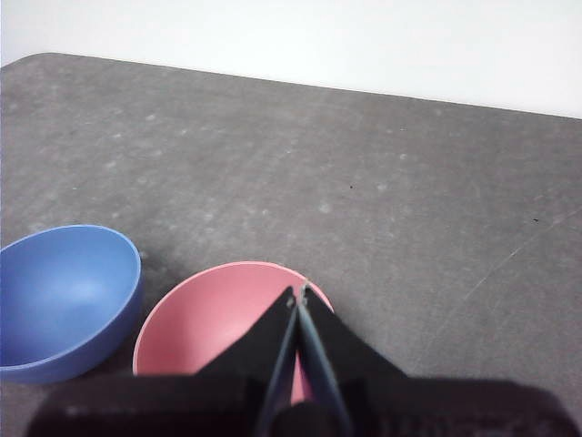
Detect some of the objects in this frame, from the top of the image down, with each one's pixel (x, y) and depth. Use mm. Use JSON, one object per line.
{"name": "blue bowl", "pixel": [70, 296], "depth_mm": 401}
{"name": "pink bowl", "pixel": [210, 310], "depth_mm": 359}

